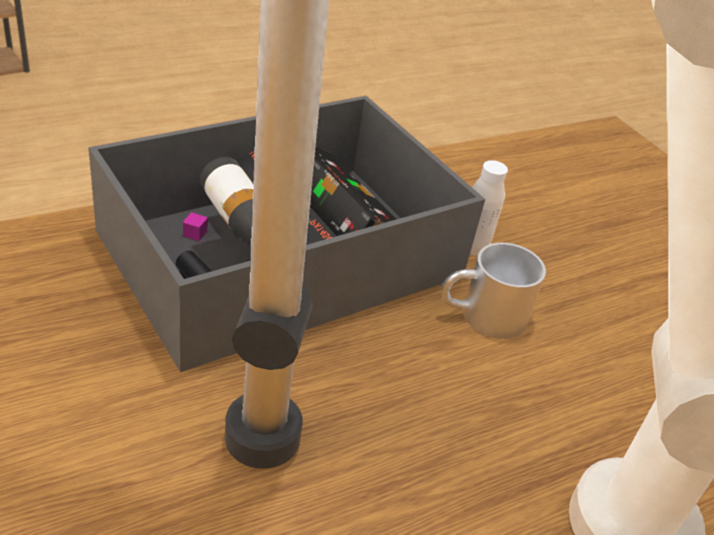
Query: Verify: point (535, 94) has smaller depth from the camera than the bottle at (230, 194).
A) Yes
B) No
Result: B
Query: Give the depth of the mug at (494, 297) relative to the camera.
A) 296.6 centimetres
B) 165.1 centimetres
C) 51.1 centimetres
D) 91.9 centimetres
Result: D
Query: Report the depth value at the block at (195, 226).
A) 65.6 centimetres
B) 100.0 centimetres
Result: B
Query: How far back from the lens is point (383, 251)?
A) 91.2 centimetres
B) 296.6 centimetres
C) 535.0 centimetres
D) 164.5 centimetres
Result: A
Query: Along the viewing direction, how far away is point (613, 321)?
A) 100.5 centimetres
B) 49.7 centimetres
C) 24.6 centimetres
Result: A
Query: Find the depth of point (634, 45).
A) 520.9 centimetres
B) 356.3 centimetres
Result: B
